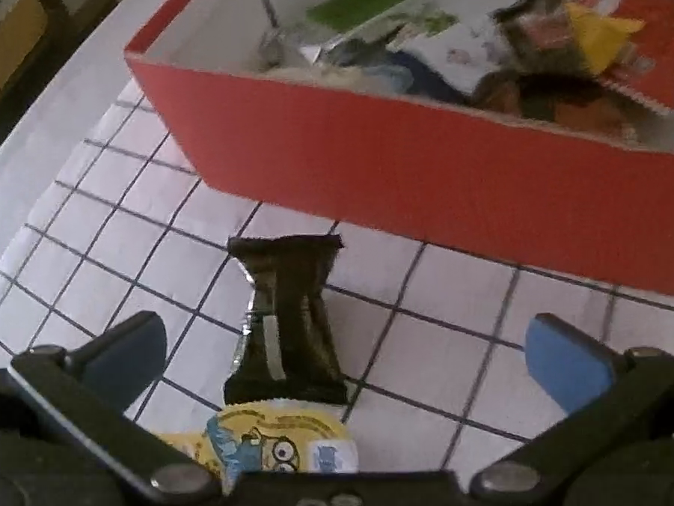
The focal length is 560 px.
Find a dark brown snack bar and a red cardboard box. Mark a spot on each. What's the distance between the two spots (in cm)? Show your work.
Dark brown snack bar: pixel (288, 322), depth ≈ 22.9 cm
Red cardboard box: pixel (481, 174), depth ≈ 19.5 cm
Gap across the image ≈ 9.5 cm
Depth gap = 22.9 − 19.5 = 3.4 cm
Distance = √(gap across the image² + depth gap²) = √(9.5² + 3.4²) = 10.1 cm
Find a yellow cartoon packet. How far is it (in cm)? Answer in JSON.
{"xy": [278, 444], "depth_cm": 21.4}
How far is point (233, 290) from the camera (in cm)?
27.7
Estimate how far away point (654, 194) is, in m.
0.163
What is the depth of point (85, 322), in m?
0.285
